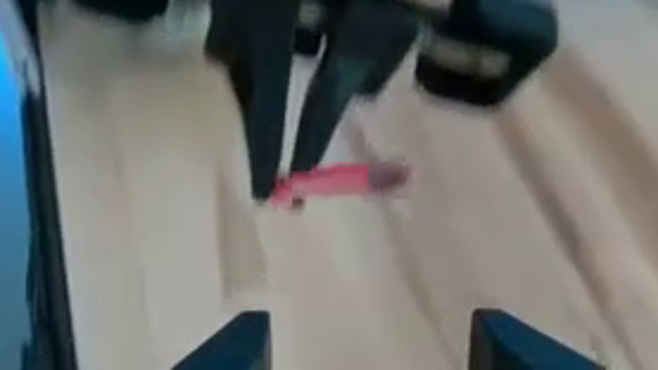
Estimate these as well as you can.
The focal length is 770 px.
1. Would you say point <17, 193> lies more than 30 cm from where the camera is? Reply YES or NO.
YES
2. I need to know: is point <288, 359> nearer the camera than point <656, 34> is? Reply YES or NO.
YES
3. Camera-to-point <146, 112> range?
60.4 cm
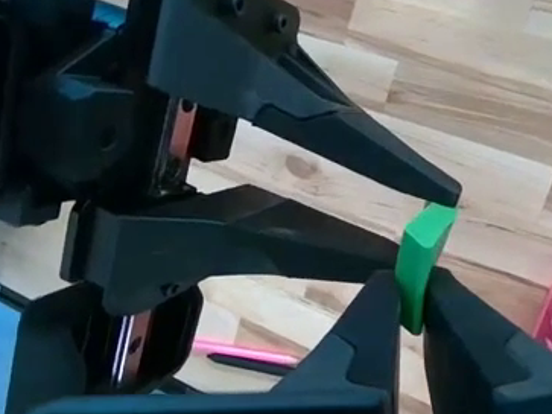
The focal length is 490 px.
4. Would you say point <461, 82> lies more than 30 cm from where the camera is? Reply YES or NO.
YES
5. I need to know: is point <335, 410> nearer the camera than point <443, 347> is? Reply YES or NO.
YES
6. Camera-to-point <251, 299> range?
47.7 cm
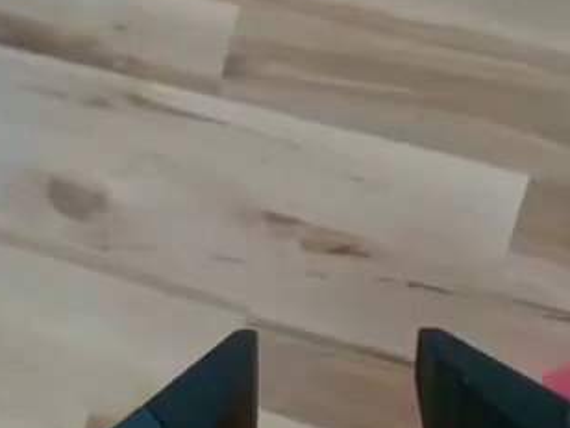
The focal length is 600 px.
7. Would you say point <0, 173> lies more than 13 cm from where the camera is? Reply YES or NO.
YES
8. I need to know: is point <369, 152> nearer the camera than point <433, 408> is? Reply YES or NO.
NO
9. Camera-to-point <202, 212> range?
28.3 cm
